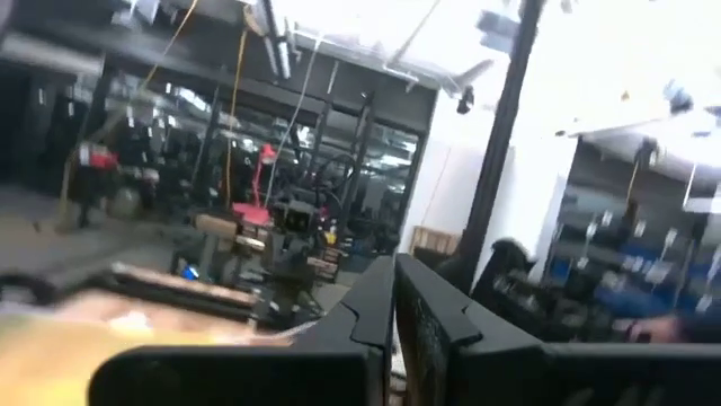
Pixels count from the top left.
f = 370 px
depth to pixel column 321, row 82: 443.7 centimeters
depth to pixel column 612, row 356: 3.4 centimeters
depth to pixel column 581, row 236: 479.6 centimeters
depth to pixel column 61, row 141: 409.5 centimeters
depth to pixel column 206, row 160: 439.0 centimeters
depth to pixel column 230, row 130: 438.8 centimeters
